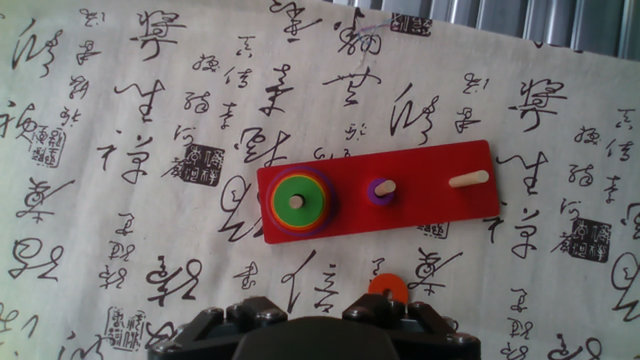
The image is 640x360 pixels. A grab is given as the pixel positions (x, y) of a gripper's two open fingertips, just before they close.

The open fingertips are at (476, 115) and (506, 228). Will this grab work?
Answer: No

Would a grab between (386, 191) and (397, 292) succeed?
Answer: No

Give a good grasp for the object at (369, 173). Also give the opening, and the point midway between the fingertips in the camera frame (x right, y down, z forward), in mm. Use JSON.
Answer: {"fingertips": [[358, 148], [375, 239]], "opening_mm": 71, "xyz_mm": [34, 13, 348]}

